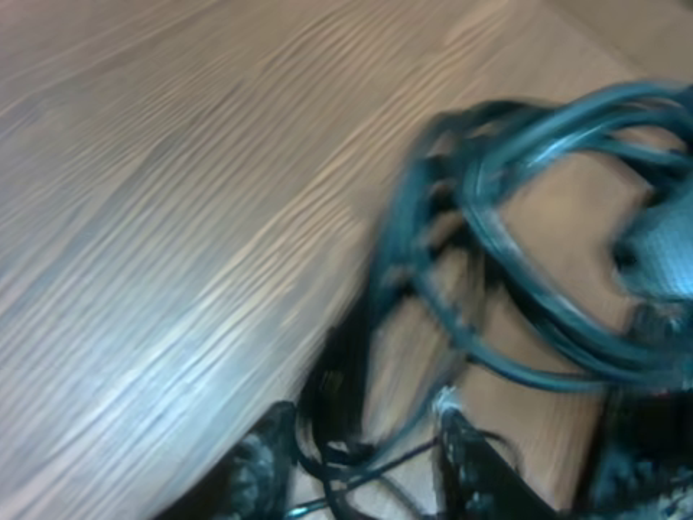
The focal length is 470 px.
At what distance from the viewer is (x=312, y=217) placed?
443 mm

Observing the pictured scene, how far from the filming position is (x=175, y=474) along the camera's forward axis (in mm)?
333

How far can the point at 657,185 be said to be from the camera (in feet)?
0.345

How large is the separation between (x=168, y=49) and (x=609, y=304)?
539mm

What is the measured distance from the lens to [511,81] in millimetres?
611

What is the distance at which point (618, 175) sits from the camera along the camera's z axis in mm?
603

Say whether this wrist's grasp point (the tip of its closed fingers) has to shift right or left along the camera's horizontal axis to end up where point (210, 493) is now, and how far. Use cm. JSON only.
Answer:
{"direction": "left", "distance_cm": 2.1}

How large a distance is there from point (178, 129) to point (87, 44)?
0.388 feet

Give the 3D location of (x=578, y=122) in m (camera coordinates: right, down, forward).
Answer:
(0.048, -0.029, 0.095)

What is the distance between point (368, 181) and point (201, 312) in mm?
209

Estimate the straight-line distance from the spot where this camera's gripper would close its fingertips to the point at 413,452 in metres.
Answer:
0.320

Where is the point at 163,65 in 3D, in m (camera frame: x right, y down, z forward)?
(-0.176, -0.188, 0.461)

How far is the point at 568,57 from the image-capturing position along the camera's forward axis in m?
0.672

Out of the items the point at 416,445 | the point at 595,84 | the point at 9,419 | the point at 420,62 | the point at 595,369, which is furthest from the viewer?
the point at 595,84

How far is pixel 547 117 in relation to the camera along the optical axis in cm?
9.3

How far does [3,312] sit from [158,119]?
204mm

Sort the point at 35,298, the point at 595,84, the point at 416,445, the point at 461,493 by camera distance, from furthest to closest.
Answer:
the point at 595,84, the point at 416,445, the point at 35,298, the point at 461,493

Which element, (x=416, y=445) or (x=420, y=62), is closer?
(x=416, y=445)

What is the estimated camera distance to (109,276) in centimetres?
37.1

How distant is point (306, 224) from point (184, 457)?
21.5 cm

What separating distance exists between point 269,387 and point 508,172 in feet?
1.054

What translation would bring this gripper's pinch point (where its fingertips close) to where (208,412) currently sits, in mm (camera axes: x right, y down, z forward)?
(-106, 80, 259)

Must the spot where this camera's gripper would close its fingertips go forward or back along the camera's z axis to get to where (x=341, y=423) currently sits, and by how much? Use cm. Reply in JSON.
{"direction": "forward", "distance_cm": 28.1}

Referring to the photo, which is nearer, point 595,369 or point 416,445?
point 595,369

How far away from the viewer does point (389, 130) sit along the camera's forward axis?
0.513 m

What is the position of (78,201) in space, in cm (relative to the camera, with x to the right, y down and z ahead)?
(-21.5, -4.7, 38.7)

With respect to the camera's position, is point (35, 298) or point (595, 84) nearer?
point (35, 298)
